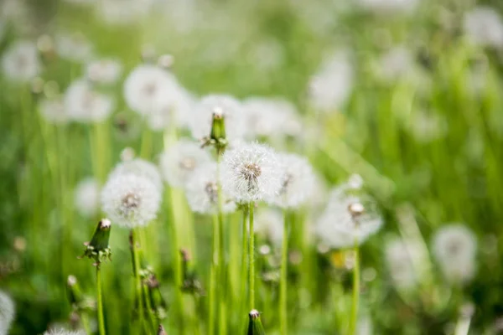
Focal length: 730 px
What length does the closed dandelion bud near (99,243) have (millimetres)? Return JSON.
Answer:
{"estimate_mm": 30}
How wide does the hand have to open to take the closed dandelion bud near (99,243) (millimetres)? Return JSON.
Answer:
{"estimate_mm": 15}
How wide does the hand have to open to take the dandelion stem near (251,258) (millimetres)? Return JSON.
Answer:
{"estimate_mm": 3}
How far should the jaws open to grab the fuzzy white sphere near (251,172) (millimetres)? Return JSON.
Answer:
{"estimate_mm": 40}
